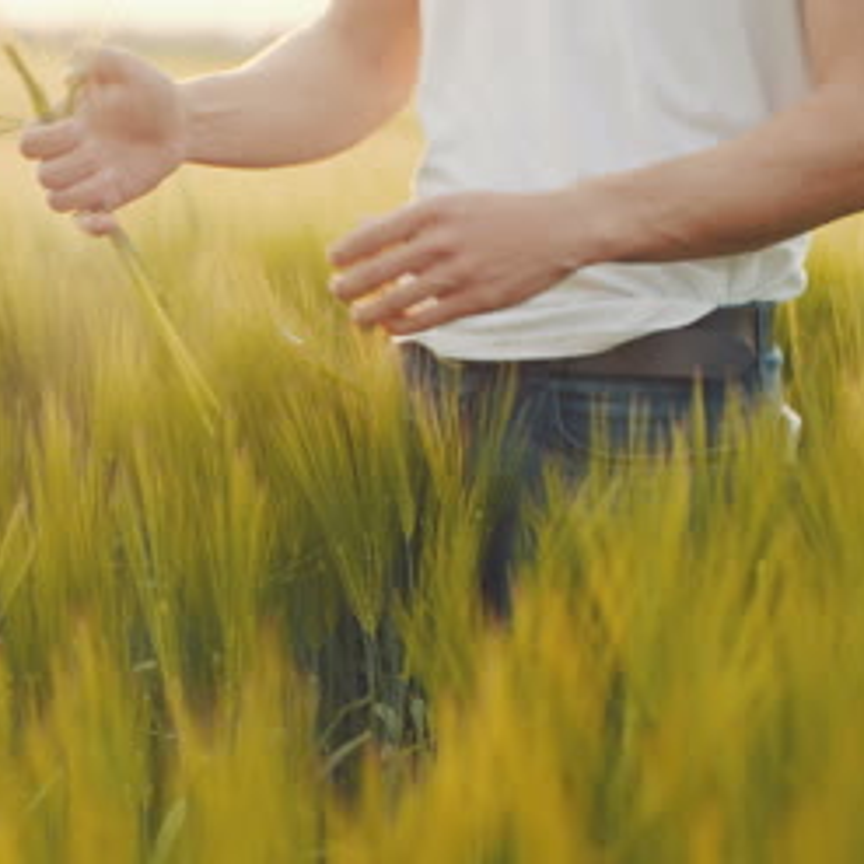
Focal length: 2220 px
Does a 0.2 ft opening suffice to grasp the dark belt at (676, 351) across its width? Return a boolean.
True

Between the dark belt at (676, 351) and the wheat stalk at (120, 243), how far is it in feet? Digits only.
1.7

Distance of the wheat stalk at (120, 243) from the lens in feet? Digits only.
6.2

